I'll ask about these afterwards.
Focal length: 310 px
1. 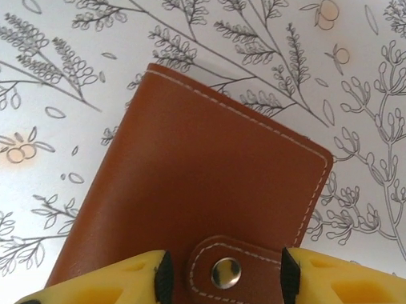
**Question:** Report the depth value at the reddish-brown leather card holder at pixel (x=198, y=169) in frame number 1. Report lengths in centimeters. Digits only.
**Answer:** 9.2

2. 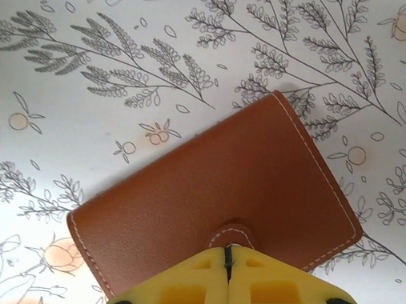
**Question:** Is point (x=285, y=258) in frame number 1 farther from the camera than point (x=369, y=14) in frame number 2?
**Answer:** Nope.

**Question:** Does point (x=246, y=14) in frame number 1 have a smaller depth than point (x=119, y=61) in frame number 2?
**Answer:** Yep.

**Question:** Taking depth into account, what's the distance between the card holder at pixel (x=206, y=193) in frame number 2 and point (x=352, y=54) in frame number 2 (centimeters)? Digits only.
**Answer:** 9.7

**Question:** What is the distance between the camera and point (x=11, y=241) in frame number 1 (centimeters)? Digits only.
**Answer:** 10.9

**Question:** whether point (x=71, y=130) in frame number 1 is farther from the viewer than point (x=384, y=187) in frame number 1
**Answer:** Nope.

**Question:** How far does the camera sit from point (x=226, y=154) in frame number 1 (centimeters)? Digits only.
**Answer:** 9.3

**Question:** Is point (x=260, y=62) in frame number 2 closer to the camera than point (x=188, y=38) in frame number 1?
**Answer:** Nope.

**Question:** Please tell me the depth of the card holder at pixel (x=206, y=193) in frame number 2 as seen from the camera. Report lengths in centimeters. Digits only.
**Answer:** 13.1

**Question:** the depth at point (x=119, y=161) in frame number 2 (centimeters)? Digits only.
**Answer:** 14.8

